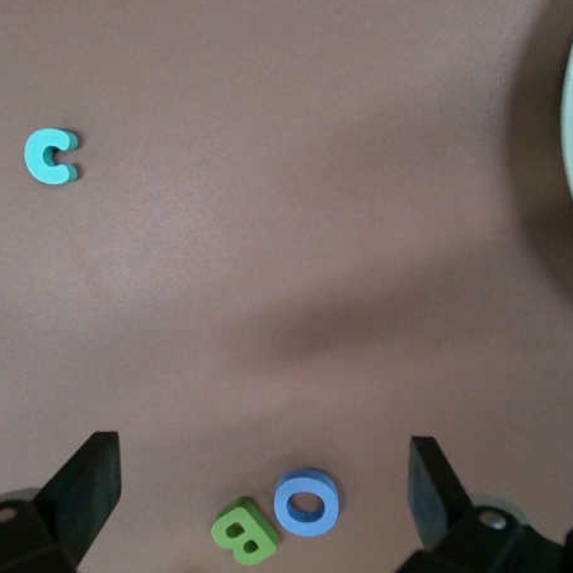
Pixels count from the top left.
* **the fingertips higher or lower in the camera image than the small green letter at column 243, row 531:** Higher.
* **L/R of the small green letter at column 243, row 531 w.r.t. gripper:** Left.
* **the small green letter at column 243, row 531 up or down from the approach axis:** Down.
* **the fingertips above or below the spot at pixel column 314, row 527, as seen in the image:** Above.
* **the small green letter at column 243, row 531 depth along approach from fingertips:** 3.1 inches.
